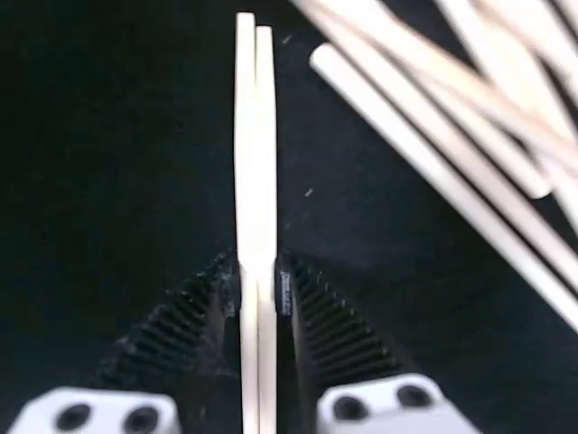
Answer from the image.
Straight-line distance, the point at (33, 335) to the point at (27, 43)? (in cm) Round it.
8
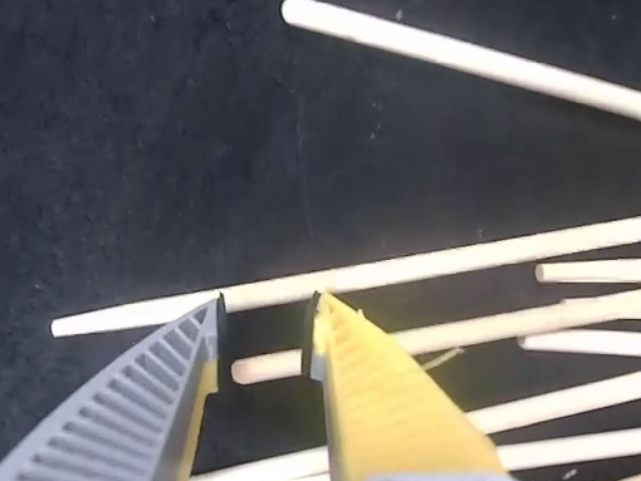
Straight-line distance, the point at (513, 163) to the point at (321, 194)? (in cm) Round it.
5
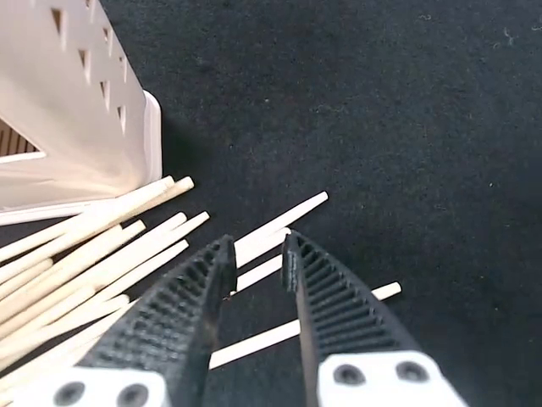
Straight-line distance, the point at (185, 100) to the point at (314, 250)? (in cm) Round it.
13
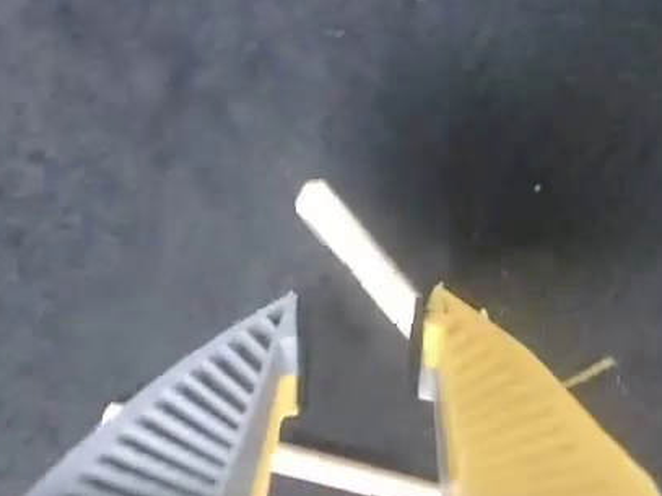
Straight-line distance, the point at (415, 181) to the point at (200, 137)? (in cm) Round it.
4
